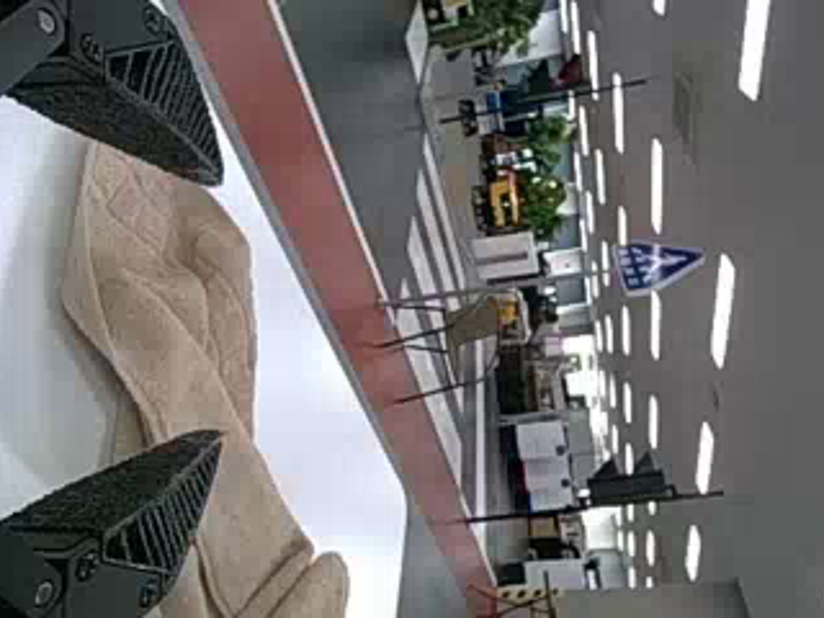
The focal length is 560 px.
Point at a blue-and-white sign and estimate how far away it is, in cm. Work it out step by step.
Pixel: (652, 263)
Edges: (621, 273), (698, 252)
Size in pixels = sqrt((698 - 621)^2 + (273 - 252)^2) = 80 px
Actual size: about 46.4 cm
Depth = focal length * actual size / size in pixels = 560 * 46.4 / 80 = 324.8 cm
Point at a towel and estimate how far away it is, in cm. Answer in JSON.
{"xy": [155, 292], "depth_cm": 34.5}
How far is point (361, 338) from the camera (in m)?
3.245
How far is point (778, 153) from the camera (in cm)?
362.7
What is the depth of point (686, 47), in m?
5.061
